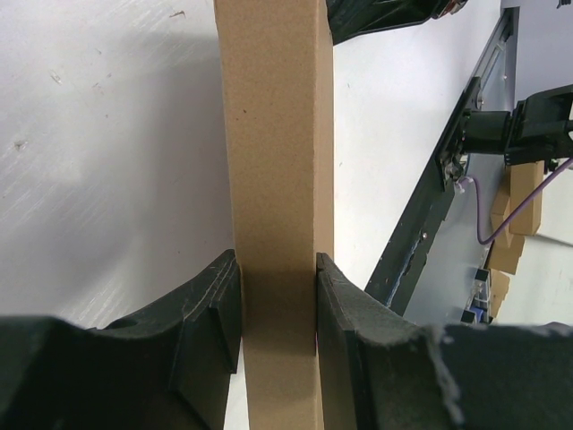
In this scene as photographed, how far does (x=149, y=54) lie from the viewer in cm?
15.7

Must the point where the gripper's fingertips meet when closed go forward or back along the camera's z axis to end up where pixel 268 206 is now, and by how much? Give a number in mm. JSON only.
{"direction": "back", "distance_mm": 31}

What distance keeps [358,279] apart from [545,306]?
8.075 feet

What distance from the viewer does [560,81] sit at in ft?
2.223

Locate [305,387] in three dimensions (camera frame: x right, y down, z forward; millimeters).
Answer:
(6, 68, 141)

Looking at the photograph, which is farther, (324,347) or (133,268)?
(133,268)

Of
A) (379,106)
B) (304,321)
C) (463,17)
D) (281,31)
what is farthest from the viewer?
(463,17)

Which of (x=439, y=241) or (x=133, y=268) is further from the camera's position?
(x=439, y=241)

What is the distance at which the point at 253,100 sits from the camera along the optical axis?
0.108 meters

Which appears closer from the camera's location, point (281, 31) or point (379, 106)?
point (281, 31)

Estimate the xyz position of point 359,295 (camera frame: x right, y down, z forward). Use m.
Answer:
(0.019, 0.021, 0.097)

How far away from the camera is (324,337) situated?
10.5cm

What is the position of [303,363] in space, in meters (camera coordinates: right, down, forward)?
(0.005, 0.057, 0.137)

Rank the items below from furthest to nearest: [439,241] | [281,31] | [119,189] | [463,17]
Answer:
[439,241], [463,17], [119,189], [281,31]

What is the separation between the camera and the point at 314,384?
0.140m

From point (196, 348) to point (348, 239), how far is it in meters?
0.265

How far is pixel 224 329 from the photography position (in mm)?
102

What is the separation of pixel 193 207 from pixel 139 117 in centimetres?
5.3

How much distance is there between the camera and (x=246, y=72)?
0.345 feet

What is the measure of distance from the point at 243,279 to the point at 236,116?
0.188 ft

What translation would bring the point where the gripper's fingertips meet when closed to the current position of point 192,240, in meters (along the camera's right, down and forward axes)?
(-0.050, -0.004, 0.044)

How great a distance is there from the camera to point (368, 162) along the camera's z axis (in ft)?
1.095

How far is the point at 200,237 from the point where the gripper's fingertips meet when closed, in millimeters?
66

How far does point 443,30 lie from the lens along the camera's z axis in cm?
42.3

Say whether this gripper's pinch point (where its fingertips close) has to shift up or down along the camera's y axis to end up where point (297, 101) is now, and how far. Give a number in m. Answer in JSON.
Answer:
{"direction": "up", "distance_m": 0.052}

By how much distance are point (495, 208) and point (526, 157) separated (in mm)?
447

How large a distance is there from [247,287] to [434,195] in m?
0.438
